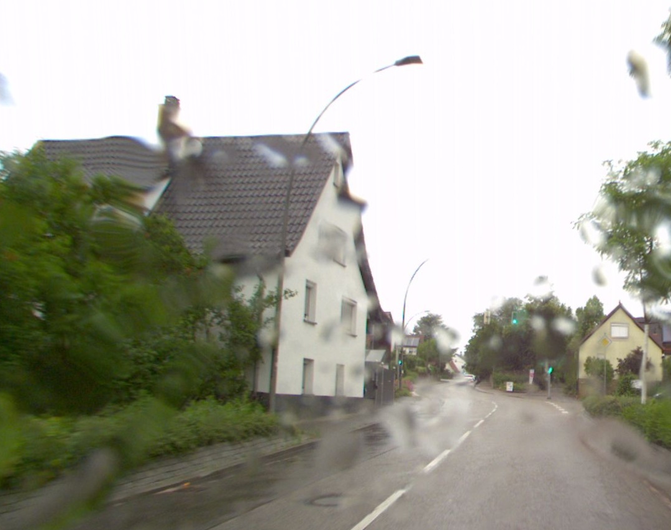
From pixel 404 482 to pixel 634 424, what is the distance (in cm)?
507

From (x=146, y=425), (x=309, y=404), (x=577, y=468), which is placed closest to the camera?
(x=577, y=468)

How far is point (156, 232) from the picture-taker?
1701 centimetres

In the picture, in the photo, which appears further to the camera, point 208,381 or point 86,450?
point 208,381

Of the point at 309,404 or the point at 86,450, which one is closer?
the point at 86,450

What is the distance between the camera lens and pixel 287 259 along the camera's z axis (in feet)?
60.1

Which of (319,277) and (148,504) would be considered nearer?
(148,504)

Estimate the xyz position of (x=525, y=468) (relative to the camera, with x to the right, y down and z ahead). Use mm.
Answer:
(2904, 3112, 8822)

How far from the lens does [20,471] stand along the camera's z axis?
298 inches

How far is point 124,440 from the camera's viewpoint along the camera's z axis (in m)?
9.18

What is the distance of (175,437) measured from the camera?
32.6 feet

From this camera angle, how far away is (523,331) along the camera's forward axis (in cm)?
6292

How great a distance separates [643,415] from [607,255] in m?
4.79

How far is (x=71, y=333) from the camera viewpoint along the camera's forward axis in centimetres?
1365

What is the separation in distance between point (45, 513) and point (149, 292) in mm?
8563

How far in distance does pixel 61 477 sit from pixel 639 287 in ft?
42.6

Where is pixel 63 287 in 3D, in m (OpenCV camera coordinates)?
(-4.78, 0.57, 13.47)

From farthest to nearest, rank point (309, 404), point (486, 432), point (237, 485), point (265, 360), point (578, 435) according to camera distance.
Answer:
point (309, 404) > point (265, 360) > point (486, 432) > point (578, 435) > point (237, 485)

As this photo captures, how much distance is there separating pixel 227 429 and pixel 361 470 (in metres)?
2.92

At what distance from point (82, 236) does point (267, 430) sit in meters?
5.61

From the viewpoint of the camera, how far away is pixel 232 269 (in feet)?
60.5

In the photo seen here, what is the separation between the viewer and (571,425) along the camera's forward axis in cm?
1602

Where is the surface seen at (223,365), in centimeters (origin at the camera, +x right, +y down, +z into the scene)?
(-256, 252, 1621)
